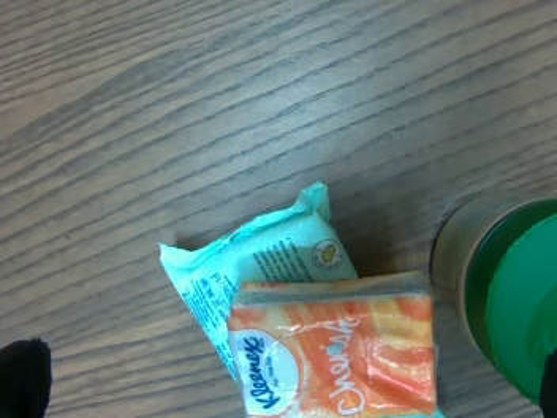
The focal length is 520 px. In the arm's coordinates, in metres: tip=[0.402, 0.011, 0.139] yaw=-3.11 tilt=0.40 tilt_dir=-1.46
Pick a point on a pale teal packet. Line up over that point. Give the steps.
Pale teal packet: at (284, 247)
Spot straight below the gripper: (310, 261)
Offset right in the image ≈ -0.010 m
Offset up in the image ≈ 0.005 m
Image right, in the arm's axes = (cos(yaw), sin(yaw)) = (cos(-3.11), sin(-3.11)) = (-1.000, -0.032)
Image up, in the arm's axes = (-sin(yaw), cos(yaw)) = (0.032, -1.000)
Move = offset right × image right + offset up × image up = -0.010 × (-1.000, -0.032) + 0.005 × (0.032, -1.000) = (0.010, -0.005) m
Goal = tip + move = (0.402, 0.011) + (0.010, -0.005) = (0.412, 0.006) m
Length of the move = √(0.010² + (-0.005)²) = 0.011 m
Lined up already (within 0.02 m)? 0.011 < 0.02, so yes
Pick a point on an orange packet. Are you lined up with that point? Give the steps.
Orange packet: at (329, 339)
Spot straight below the gripper: (310, 261)
Offset right in the image ≈ 0.007 m
Offset up in the image ≈ -0.021 m
Image right, in the arm's axes = (cos(yaw), sin(yaw)) = (cos(-3.11), sin(-3.11)) = (-1.000, -0.032)
Image up, in the arm's axes = (-sin(yaw), cos(yaw)) = (0.032, -1.000)
Move = offset right × image right + offset up × image up = 0.007 × (-1.000, -0.032) + (-0.021) × (0.032, -1.000) = (-0.008, 0.021) m
Goal = tip + move = (0.402, 0.011) + (-0.008, 0.021) = (0.394, 0.032) m
Length of the move = √((-0.008)² + 0.021²) = 0.022 m
Lined up (within 0.02 m)? 0.022 ≥ 0.02, so no
